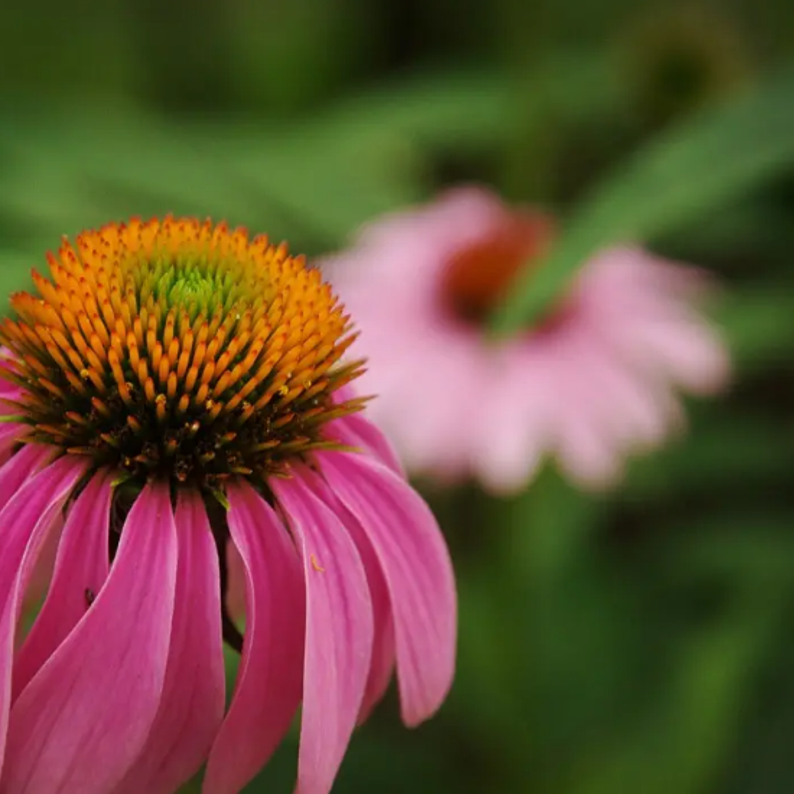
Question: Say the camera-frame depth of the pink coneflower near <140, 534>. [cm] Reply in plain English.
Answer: Its depth is about 17.5 centimetres.

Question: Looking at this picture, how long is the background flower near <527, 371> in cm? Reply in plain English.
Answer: close to 7.5 centimetres

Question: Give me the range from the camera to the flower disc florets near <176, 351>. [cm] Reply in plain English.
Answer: It's 19.0 centimetres away.

